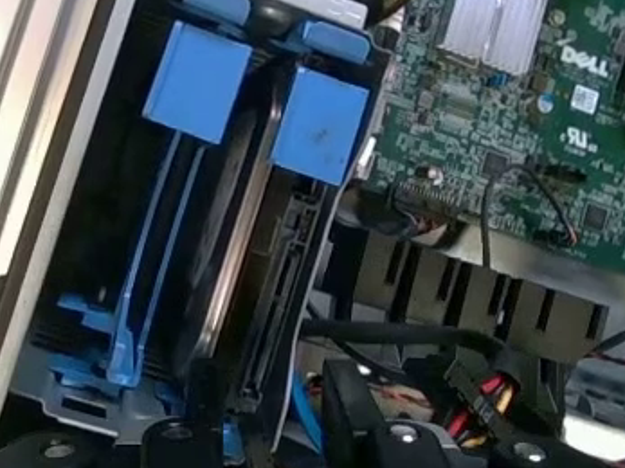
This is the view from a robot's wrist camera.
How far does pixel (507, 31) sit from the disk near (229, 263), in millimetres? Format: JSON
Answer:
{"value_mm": 211}
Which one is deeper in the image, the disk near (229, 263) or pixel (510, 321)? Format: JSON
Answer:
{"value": "pixel (510, 321)"}
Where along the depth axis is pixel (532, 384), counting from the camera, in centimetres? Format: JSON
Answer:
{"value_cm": 27.6}
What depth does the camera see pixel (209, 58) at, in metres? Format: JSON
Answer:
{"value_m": 0.176}
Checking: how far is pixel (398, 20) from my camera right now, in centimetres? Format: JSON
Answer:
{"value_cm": 27.9}
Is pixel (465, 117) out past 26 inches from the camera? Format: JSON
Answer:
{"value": false}
